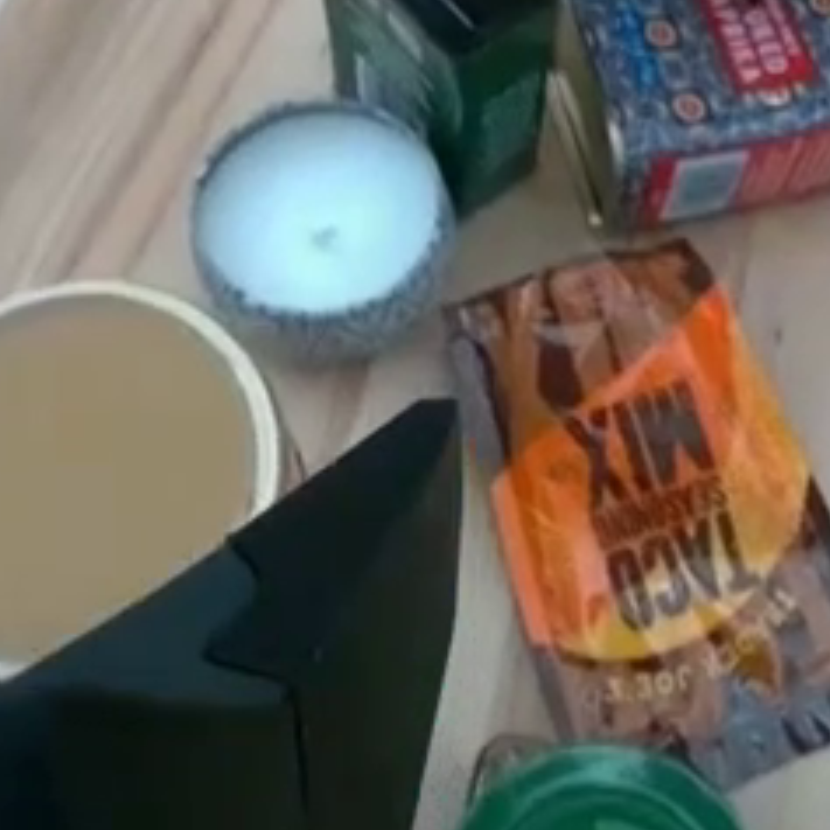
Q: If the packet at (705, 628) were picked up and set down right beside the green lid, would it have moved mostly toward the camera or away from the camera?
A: toward the camera
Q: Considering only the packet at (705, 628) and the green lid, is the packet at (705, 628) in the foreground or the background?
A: the background
